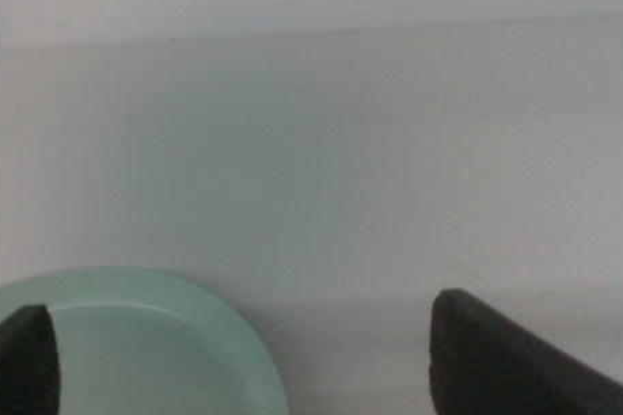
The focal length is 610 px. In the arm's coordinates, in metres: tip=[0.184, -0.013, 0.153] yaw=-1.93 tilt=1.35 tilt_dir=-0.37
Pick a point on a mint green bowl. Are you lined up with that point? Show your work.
Mint green bowl: pixel (147, 346)
Going straight down, the gripper lands: below the image
Gap right in the image ≈ -0.041 m
Gap up in the image ≈ 0.119 m
Image right, in the arm's axes = (cos(yaw), sin(yaw)) = (cos(-1.93), sin(-1.93)) = (-0.352, -0.936)
Image up, in the arm's axes = (-sin(yaw), cos(yaw)) = (0.936, -0.352)
Move = gap right · image right + gap up · image up = -0.041 · (-0.352, -0.936) + 0.119 · (0.936, -0.352) = (0.126, -0.004) m
New position = tip + move = (0.184, -0.013) + (0.126, -0.004) = (0.310, -0.017) m
Length of the move = √(0.126² + (-0.004)²) = 0.126 m
Lined up (within 0.02 m)? 0.126 ≥ 0.02, so no
